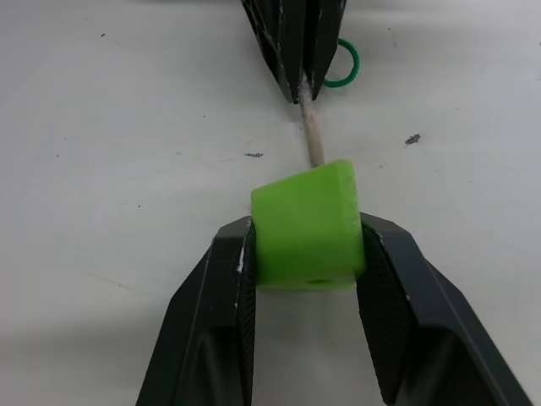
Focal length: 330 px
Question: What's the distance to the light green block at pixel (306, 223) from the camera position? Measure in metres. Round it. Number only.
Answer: 0.08

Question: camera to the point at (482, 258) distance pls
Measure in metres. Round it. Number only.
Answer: 0.11

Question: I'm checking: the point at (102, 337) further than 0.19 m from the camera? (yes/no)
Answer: no

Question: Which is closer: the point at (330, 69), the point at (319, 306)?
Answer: point at (319, 306)

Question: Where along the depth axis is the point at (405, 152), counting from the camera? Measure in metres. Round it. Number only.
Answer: 0.12

